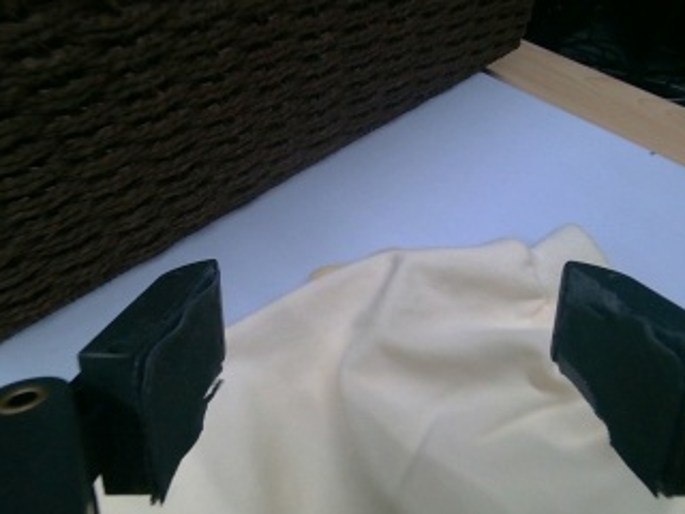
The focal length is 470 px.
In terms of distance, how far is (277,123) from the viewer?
0.224 m

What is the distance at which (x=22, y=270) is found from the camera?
180 mm

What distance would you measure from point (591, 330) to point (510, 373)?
0.256ft

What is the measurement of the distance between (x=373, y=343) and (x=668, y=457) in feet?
0.355

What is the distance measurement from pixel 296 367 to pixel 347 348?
0.020m

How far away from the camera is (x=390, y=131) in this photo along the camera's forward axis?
28.0 cm

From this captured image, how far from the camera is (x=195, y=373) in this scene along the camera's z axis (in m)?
0.080

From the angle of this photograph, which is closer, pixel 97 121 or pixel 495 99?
pixel 97 121

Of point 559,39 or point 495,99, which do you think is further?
point 559,39

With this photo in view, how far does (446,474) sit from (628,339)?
0.089 meters

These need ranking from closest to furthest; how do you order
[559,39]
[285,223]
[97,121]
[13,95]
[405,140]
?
1. [13,95]
2. [97,121]
3. [285,223]
4. [405,140]
5. [559,39]

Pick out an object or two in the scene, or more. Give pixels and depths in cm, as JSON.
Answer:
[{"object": "garment", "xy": [431, 427], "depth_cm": 15.0}]

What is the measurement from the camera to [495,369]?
0.156 metres

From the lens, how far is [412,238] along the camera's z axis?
0.750 ft

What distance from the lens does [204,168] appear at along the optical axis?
0.685ft

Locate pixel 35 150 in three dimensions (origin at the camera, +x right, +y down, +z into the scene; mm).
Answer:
(-104, -36, 158)

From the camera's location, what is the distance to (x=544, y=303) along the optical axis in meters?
0.166

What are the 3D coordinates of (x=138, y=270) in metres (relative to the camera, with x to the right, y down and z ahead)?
(-0.095, 0.006, 0.217)
